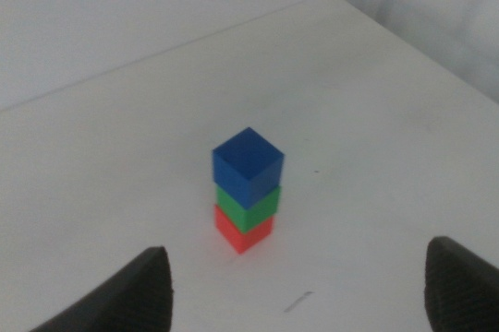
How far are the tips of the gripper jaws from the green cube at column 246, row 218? 32.3 centimetres
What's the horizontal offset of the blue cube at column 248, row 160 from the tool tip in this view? 4.2 centimetres to the left
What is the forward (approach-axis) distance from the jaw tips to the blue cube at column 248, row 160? 27.5 centimetres
